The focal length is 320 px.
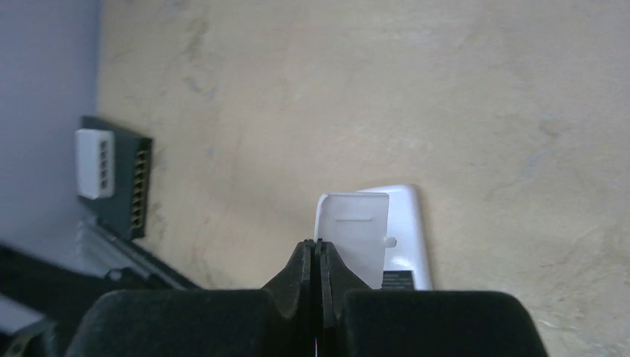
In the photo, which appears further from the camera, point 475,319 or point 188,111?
point 188,111

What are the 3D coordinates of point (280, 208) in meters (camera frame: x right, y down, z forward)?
(-0.042, 0.026, 0.335)

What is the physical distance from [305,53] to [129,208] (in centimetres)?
35.8

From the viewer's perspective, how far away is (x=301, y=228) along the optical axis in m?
0.321

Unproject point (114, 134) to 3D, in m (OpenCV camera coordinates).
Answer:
(-0.316, -0.074, 0.487)

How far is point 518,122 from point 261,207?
0.818 ft

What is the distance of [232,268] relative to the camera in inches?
15.19

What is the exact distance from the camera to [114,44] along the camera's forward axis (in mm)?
525

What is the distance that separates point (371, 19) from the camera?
0.266m

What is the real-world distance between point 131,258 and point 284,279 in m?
0.540

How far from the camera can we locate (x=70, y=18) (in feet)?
1.766

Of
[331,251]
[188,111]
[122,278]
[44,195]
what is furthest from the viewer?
[44,195]

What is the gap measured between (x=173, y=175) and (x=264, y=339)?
45.9 centimetres

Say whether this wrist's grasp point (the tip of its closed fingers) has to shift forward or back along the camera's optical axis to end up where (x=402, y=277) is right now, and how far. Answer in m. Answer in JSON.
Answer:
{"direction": "forward", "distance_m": 0.096}

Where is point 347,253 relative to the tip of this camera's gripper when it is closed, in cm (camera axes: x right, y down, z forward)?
(1.4, 0.7, 0.3)

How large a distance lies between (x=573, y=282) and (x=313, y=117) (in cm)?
23.1

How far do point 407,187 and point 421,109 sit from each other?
6.1cm

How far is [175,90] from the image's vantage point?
0.432m

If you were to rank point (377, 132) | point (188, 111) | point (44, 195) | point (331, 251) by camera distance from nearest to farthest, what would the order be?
point (331, 251)
point (377, 132)
point (188, 111)
point (44, 195)

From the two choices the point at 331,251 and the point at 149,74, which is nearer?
the point at 331,251

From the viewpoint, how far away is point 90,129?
0.545 meters

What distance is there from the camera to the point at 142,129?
48.9cm

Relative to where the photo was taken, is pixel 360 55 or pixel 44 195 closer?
pixel 360 55

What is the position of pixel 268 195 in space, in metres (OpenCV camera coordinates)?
(-0.056, 0.013, 0.344)

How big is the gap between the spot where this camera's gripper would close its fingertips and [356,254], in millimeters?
20

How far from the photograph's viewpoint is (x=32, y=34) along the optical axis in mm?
508

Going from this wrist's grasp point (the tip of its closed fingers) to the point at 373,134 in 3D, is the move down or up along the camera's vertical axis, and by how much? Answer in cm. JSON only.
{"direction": "up", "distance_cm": 6.6}
